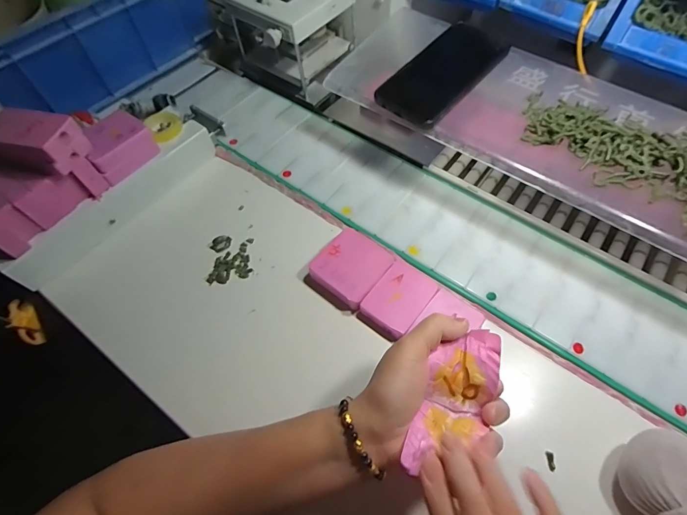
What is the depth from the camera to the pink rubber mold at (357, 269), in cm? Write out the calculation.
Edge pixels: (370, 238), (325, 297)
True span parallel to the image plane ≈ 7.9 cm
Span in the image = √((370 - 325)² + (297 - 238)²) = 74 px
Focal length ≈ 390 px
Distance = focal length × true span / span in the image = 390 × 7.9 / 74 = 41.6 cm
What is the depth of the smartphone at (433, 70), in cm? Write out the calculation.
Edge pixels: (397, 115), (484, 32)
True span parallel to the image plane ≈ 13.5 cm
Span in the image = √((484 - 397)² + (115 - 32)²) = 120 px
Distance = focal length × true span / span in the image = 390 × 13.5 / 120 = 43.9 cm
